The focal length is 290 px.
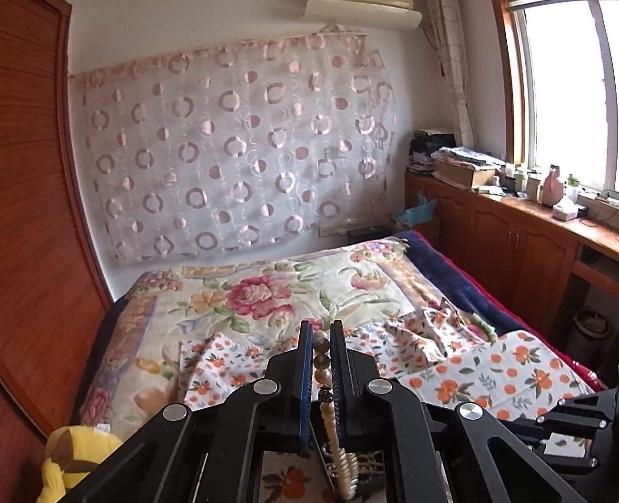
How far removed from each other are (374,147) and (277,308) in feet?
5.007

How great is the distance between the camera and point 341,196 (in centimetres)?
216.7

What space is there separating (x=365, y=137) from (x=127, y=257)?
1996 millimetres

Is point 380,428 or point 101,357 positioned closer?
point 380,428

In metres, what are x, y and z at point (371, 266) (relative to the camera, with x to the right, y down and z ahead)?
(0.280, 0.067, 1.305)

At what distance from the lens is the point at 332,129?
196.2cm

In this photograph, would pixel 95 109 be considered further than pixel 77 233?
Yes

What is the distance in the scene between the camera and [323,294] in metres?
1.139

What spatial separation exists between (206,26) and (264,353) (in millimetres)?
2059

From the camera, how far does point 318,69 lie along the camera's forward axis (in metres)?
1.770

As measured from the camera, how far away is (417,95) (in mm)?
2006

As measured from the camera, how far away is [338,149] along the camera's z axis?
2.030 metres

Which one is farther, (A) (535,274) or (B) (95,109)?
(B) (95,109)

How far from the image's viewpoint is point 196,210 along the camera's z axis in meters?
1.947

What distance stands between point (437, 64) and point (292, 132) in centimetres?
140.5

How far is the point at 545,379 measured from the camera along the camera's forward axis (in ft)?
1.078

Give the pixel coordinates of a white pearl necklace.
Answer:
(335, 450)

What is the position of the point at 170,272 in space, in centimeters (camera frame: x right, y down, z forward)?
(-68.0, 9.9, 131.6)
